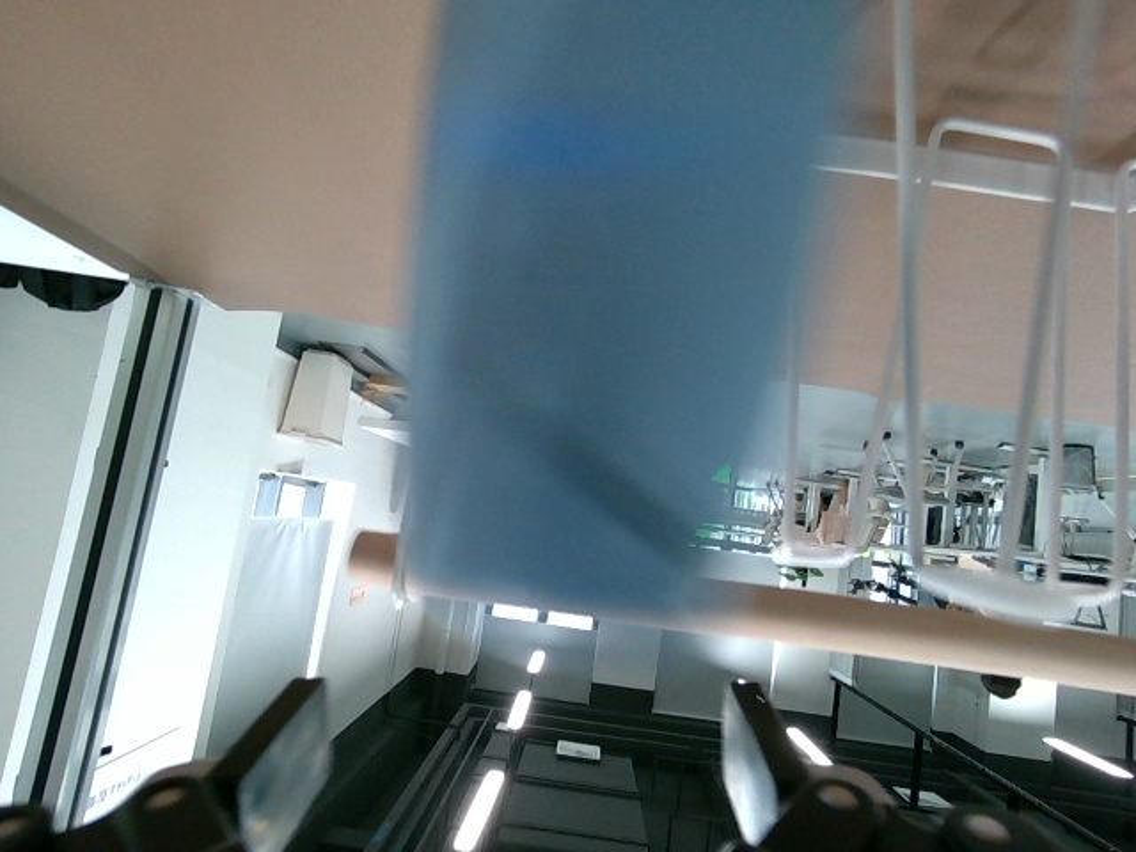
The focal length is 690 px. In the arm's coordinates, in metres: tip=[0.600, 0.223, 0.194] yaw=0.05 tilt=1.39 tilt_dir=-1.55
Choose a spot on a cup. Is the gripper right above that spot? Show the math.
Cup: at (604, 300)
Where the gripper would land: above the image
Gap right in the image ≈ 0.004 m
Gap up in the image ≈ 0.047 m, ignoring height (the point only appears below the landing spot because of the viewpoint)
Image right, in the arm's axes = (cos(yaw), sin(yaw)) = (cos(0.05), sin(0.05)) = (0.999, 0.050)
Image up, in the arm's axes = (-sin(yaw), cos(yaw)) = (-0.050, 0.999)
Move = gap right × image right + gap up × image up = 0.004 × (0.999, 0.050) + 0.047 × (-0.050, 0.999) = (0.002, 0.047) m
Target = tip + move = (0.600, 0.223) + (0.002, 0.047) = (0.602, 0.270) m
Distance to move = √(0.002² + 0.047²) = 0.047 m
Lined up (within 0.02 m)? 0.047 ≥ 0.02, so no
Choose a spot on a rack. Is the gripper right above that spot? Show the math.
Rack: at (996, 357)
Where the gripper would land: above the image
Gap right in the image ≈ 0.270 m
Gap up in the image ≈ -0.283 m
Image right, in the arm's axes = (cos(yaw), sin(yaw)) = (cos(0.05), sin(0.05)) = (0.999, 0.050)
Image up, in the arm's axes = (-sin(yaw), cos(yaw)) = (-0.050, 0.999)
Move = gap right × image right + gap up × image up = 0.270 × (0.999, 0.050) + (-0.283) × (-0.050, 0.999) = (0.284, -0.269) m
Target = tip + move = (0.600, 0.223) + (0.284, -0.269) = (0.884, -0.046) m
Distance to move = √(0.284² + (-0.269)²) = 0.391 m
Lined up (within 0.02 m)? 0.391 ≥ 0.02, so no
